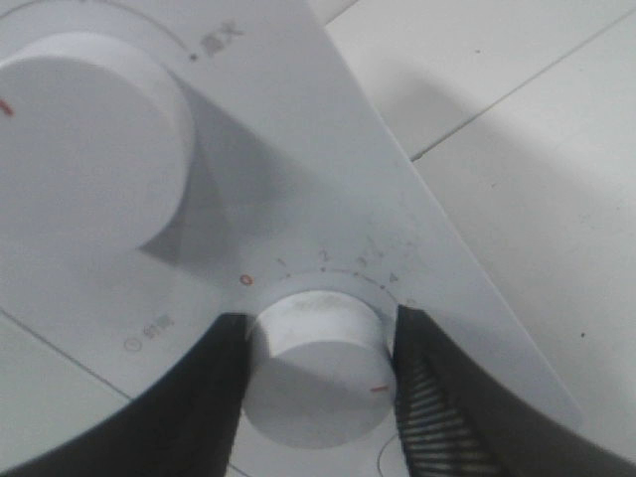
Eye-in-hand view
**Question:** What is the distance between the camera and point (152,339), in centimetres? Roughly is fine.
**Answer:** approximately 12 centimetres

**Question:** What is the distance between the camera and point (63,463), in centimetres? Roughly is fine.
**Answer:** approximately 6 centimetres

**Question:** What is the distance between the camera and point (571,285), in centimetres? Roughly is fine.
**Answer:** approximately 23 centimetres

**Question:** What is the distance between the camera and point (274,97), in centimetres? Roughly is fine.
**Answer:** approximately 10 centimetres

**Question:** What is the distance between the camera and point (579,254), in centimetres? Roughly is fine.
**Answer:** approximately 23 centimetres

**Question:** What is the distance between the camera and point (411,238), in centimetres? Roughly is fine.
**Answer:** approximately 12 centimetres

